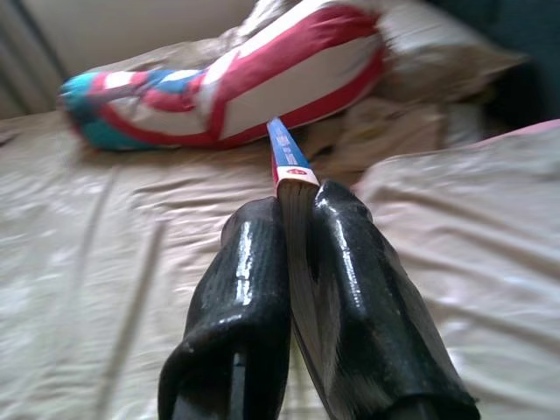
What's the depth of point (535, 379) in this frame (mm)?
around 294 millimetres
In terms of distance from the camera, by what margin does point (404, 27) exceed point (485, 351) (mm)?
around 504 millimetres
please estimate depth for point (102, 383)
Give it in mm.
around 469 millimetres
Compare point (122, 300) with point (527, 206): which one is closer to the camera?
point (527, 206)
